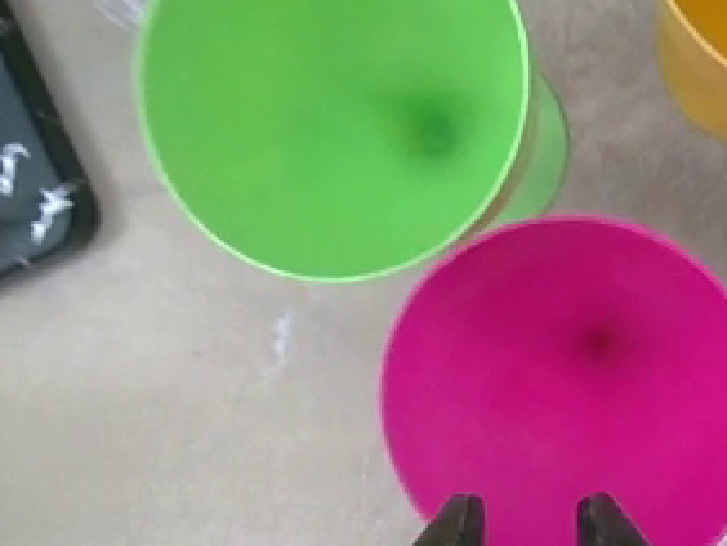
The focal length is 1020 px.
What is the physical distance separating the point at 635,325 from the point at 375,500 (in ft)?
0.624

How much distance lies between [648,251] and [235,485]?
0.805ft

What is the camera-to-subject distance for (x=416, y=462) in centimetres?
22.1

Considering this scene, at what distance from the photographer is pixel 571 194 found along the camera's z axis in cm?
36.9

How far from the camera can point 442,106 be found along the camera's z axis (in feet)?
1.046

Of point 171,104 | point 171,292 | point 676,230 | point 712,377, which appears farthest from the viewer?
point 171,292

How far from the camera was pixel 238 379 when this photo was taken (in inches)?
15.98

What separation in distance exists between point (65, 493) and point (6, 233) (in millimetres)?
106

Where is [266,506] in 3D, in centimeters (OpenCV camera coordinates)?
(-3.8, 9.3, 40.6)

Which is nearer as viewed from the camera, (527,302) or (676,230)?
(527,302)

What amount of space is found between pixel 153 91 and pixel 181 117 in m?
0.010

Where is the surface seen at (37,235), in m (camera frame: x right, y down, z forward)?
(-0.119, -0.012, 0.403)

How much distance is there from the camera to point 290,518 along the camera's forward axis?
40.3cm

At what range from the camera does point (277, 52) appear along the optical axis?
264mm

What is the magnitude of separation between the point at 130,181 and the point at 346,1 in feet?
0.583

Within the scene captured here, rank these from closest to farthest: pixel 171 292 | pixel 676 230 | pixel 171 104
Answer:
pixel 171 104 < pixel 676 230 < pixel 171 292

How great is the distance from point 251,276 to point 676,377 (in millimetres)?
211

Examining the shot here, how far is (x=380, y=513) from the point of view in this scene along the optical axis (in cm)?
39.3

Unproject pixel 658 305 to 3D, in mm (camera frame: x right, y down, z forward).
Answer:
(66, 7, 221)

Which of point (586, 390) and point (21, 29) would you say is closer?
point (586, 390)

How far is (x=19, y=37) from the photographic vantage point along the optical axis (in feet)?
1.359

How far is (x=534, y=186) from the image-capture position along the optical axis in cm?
36.6
